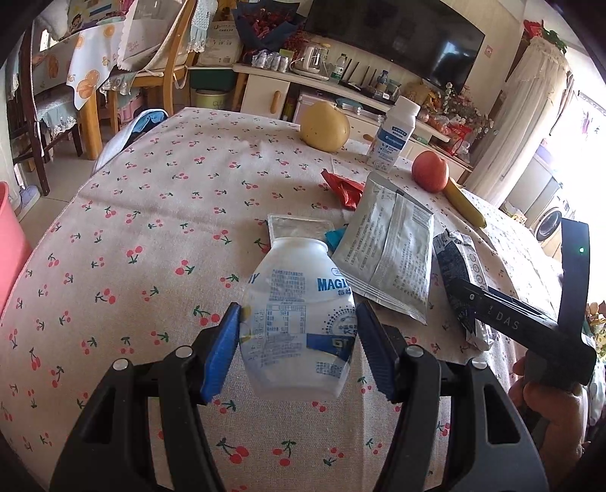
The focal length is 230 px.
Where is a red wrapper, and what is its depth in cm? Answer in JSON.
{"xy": [345, 187], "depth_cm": 25.3}
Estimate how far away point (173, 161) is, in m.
0.24
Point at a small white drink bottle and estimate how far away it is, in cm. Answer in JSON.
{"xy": [299, 322], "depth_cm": 10.4}
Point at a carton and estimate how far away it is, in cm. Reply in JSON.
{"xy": [458, 273], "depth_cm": 20.3}
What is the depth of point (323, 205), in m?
0.25
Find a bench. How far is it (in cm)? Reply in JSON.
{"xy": [152, 235], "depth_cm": 16.5}
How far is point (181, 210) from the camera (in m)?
0.19
